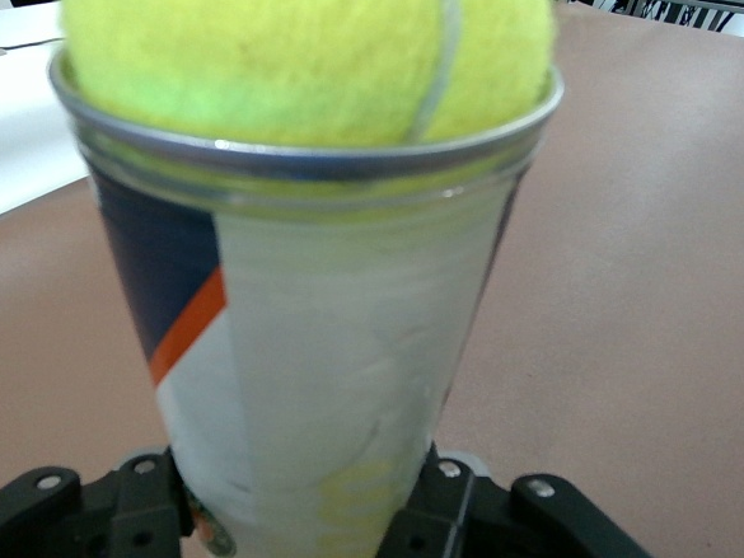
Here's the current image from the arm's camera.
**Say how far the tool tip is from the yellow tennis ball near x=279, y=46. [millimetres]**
137

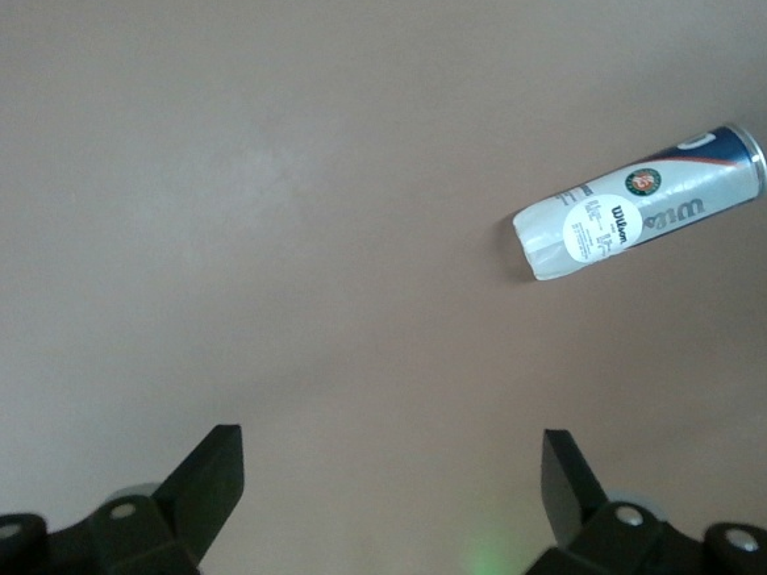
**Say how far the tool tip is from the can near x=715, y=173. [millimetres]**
400

